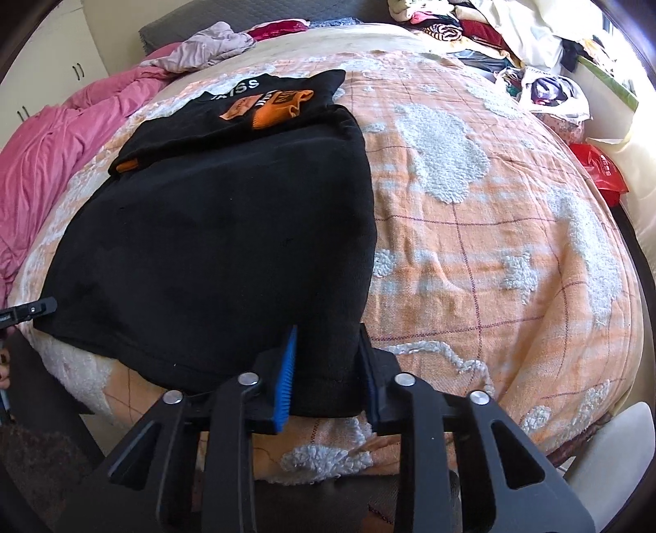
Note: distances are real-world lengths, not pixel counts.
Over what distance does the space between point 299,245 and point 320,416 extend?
93mm

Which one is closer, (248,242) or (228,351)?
(228,351)

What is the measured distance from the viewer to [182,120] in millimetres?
293

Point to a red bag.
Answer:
(603, 172)

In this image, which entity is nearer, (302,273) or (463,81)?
(302,273)

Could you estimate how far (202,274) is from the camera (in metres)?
0.149

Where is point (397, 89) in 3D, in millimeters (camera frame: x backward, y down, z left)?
(-286, -260, -103)

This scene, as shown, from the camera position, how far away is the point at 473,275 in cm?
13.0

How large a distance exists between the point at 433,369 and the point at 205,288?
137 mm

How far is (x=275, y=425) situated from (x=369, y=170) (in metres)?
0.159

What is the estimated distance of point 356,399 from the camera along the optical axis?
9.6 centimetres

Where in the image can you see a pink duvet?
[44,163]

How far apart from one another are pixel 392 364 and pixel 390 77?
0.422m

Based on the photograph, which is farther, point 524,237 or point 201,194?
point 201,194

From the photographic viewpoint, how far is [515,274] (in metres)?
0.123

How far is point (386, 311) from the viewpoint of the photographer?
0.128m

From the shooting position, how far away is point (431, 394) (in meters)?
0.066

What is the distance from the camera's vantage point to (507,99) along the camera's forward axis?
27.5 centimetres

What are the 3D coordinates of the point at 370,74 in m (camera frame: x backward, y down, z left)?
(-0.324, -0.325, -0.075)
